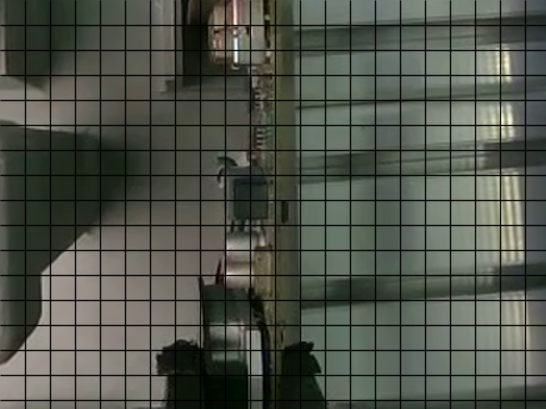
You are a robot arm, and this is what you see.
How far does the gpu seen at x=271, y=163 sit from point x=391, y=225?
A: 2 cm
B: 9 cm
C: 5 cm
B: 9 cm
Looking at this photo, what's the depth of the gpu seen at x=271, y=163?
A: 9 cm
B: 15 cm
B: 15 cm
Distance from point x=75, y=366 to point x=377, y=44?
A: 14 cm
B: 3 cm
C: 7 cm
A: 14 cm
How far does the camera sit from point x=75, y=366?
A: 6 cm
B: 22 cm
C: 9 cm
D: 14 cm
B: 22 cm
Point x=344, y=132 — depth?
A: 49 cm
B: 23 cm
B: 23 cm
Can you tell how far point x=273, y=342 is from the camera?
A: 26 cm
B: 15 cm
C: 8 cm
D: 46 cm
B: 15 cm
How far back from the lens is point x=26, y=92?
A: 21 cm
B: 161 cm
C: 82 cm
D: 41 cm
A: 21 cm
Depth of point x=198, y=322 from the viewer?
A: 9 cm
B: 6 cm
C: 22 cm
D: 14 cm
C: 22 cm
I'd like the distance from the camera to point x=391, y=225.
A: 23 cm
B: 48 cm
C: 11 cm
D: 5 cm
A: 23 cm
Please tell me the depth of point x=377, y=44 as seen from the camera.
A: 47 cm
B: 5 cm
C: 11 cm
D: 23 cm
D: 23 cm
